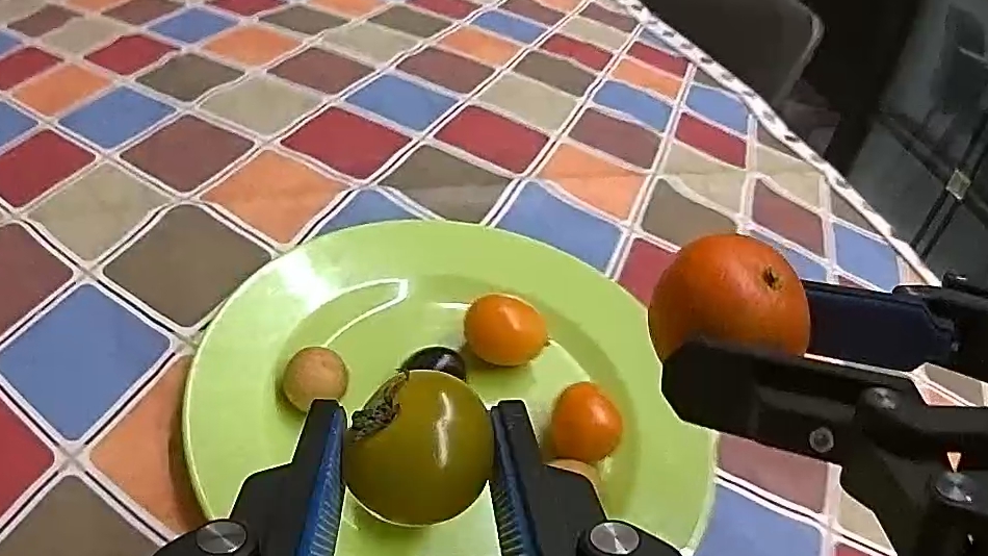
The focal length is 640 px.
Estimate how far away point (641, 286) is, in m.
0.348
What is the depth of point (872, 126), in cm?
120.9
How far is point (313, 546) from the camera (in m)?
0.083
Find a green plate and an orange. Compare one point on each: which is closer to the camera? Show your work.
Green plate: pixel (368, 293), depth ~ 30.0 cm
Orange: pixel (507, 330), depth ~ 27.1 cm
Depths: 27.1 < 30.0
Closer: orange
